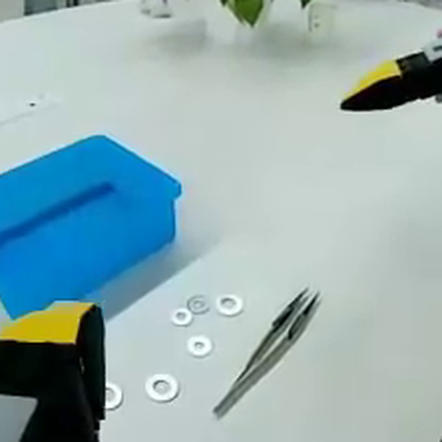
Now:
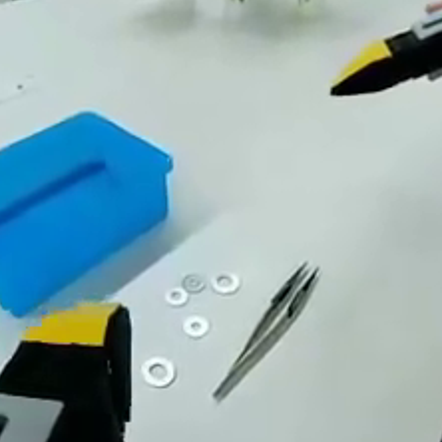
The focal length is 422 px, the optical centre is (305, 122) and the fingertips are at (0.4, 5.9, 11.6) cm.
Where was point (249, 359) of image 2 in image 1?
[250, 378]
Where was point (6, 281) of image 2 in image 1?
[17, 295]
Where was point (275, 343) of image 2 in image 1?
[275, 364]
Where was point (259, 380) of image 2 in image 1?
[258, 398]
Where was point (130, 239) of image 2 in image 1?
[138, 259]
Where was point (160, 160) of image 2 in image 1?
[169, 185]
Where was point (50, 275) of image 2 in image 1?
[60, 291]
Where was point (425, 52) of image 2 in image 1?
[434, 74]
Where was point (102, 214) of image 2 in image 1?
[112, 233]
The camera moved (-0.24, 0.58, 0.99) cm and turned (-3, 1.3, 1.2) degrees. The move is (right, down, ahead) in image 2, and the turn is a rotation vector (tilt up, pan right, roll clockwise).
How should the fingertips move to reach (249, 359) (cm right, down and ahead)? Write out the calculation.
In image 1: (250, 378)
Lens distortion: too large to triangulate
Estimated depth ≈ 21.9 cm
Right of the camera ≈ -3.3 cm
Down from the camera ≈ 13.9 cm
From the fingertips = (right, down, depth) − fingertips = (-3.3, 13.9, 21.9) − (0.4, 5.9, 11.6) = (-3.7, 8.0, 10.3) cm
Is that point where the fingertips would close? no
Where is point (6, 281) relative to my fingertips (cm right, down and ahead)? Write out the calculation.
In image 1: (17, 295)
Lens distortion: too large to triangulate
Estimated depth ≈ 19.0 cm
Right of the camera ≈ -17.6 cm
Down from the camera ≈ 9.4 cm
From the fingertips = (right, down, depth) − fingertips = (-17.6, 9.4, 19.0) − (0.4, 5.9, 11.6) = (-18.0, 3.5, 7.4) cm
Is that point where the fingertips would close? no
